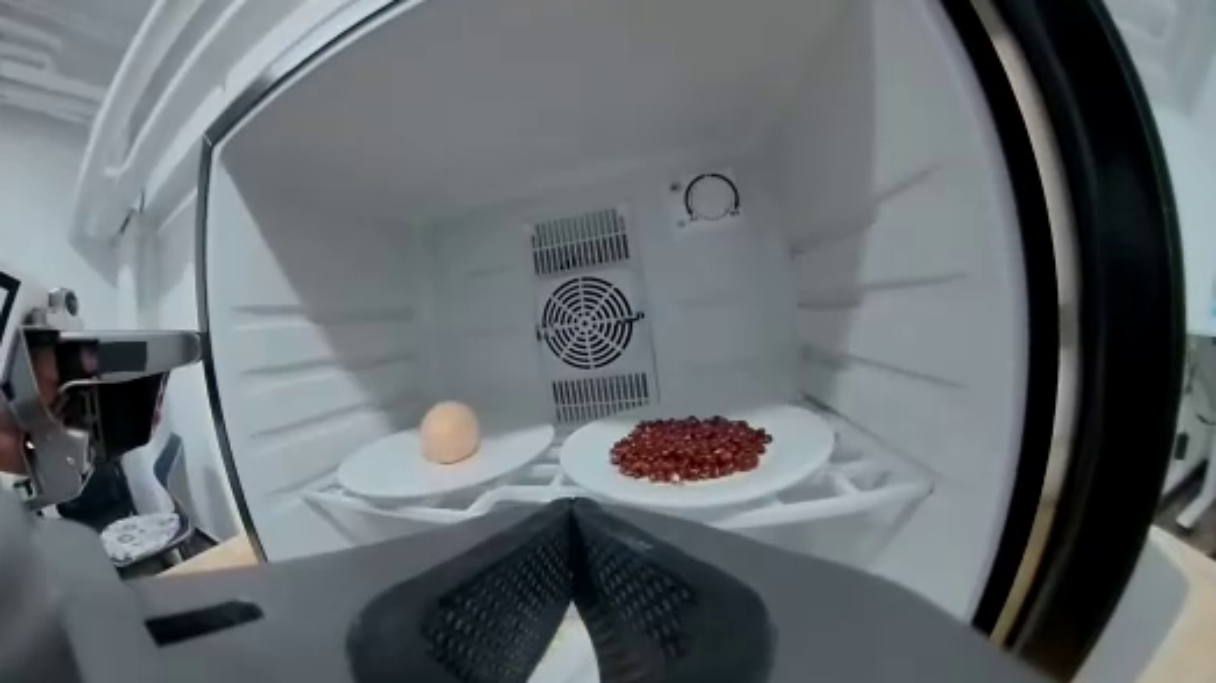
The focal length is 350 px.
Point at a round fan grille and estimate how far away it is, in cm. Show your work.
Location: (587, 317)
Endpoints: (546, 302), (629, 344)
Size in the image = √((629 - 546)² + (344 - 302)²) = 93 px
True size ≈ 8.3 cm
Distance = focal length · true size / size in the image = 350 · 8.3 / 93 = 31.2 cm
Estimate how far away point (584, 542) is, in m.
0.094
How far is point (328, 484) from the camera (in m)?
0.203
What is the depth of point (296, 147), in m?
0.172
